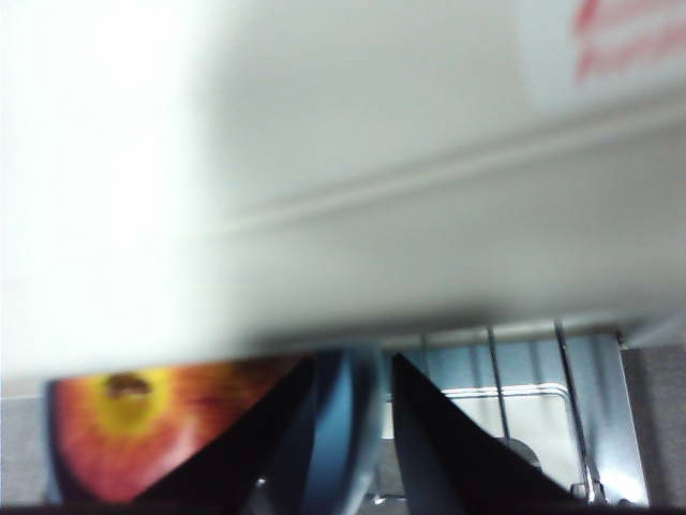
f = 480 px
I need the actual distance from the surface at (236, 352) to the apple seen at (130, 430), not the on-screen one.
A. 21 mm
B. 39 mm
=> B.
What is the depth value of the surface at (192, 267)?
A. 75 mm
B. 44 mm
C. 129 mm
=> C.
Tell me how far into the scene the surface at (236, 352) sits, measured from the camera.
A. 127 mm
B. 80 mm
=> A.
